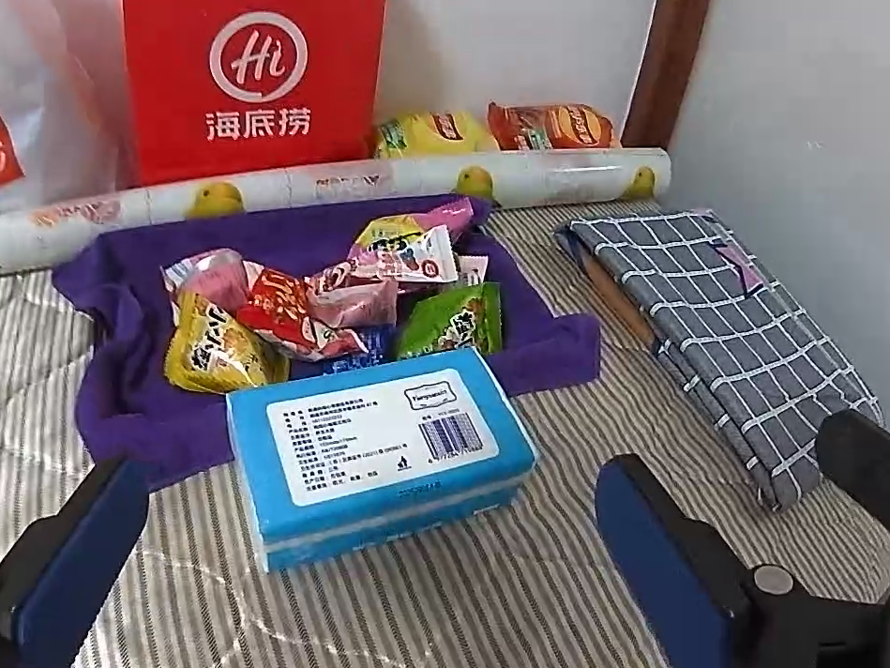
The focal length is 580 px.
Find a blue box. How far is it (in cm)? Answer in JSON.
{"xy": [383, 454], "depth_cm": 29.3}
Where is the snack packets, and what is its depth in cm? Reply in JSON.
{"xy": [331, 304], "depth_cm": 40.7}
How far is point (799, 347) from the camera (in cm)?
45.9
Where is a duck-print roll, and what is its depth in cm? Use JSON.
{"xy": [279, 201], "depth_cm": 49.4}
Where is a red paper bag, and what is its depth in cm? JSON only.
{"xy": [256, 51], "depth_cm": 45.4}
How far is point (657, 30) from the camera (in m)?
0.700
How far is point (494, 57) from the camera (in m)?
0.676
